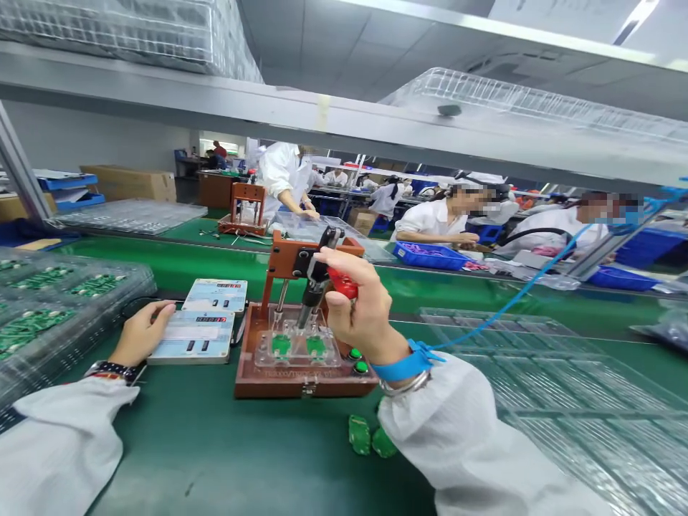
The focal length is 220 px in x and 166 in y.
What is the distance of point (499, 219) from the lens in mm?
5914

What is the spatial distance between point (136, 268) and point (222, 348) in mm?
292

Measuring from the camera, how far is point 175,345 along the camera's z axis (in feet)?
1.006

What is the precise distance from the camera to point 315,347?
34.0cm

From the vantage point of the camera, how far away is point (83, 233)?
2.000 ft

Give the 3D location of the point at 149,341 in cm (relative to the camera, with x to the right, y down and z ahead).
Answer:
(-28.3, 16.4, 27.6)

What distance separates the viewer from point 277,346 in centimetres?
31.9

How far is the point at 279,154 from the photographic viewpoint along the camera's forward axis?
3.774ft

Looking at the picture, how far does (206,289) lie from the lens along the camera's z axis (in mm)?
442

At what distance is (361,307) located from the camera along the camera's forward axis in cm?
18.6

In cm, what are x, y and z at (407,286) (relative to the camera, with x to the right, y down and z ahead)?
(39.2, 25.0, 160.7)

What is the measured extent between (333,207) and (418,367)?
5.440m

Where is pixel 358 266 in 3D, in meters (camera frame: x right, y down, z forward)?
(0.009, 0.008, 0.181)

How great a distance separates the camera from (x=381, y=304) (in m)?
0.193

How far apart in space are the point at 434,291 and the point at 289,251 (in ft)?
4.793

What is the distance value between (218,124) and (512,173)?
730 mm
